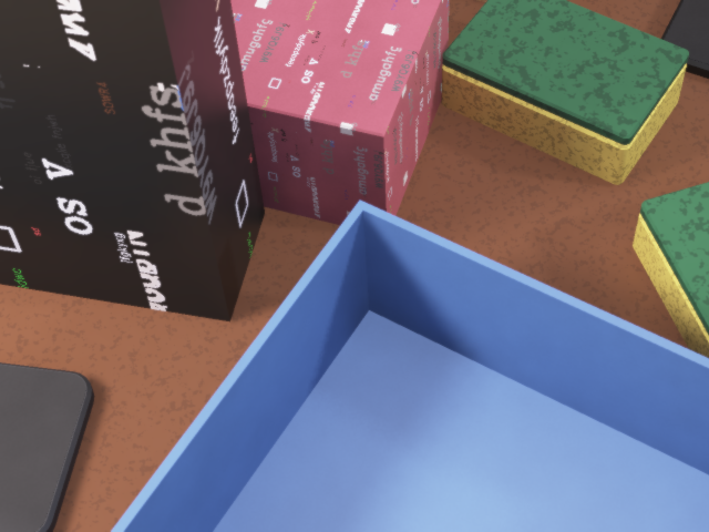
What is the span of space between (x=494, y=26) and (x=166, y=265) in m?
0.18

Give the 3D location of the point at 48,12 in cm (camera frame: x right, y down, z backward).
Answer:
(-9.3, -7.7, -40.4)

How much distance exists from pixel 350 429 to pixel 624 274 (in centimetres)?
13.1

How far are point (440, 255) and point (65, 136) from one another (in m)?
0.14

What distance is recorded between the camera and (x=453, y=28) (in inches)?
24.49

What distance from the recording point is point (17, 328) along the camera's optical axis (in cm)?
53.6

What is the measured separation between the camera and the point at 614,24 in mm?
573

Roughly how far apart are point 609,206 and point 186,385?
192 mm

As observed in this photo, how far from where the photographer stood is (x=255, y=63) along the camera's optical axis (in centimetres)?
52.4

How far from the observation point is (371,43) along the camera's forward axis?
528 millimetres

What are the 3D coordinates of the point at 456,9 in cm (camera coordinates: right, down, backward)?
(4.9, -12.2, -62.9)

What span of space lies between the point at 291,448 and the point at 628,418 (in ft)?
0.41

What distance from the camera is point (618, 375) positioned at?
0.47 m

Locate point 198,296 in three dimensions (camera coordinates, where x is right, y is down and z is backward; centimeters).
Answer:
(-6.1, 1.2, -52.1)

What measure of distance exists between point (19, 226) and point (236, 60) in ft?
0.35

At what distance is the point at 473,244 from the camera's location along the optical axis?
1.804 feet

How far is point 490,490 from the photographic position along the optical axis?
48.3 centimetres

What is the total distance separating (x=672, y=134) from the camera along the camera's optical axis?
1.900ft
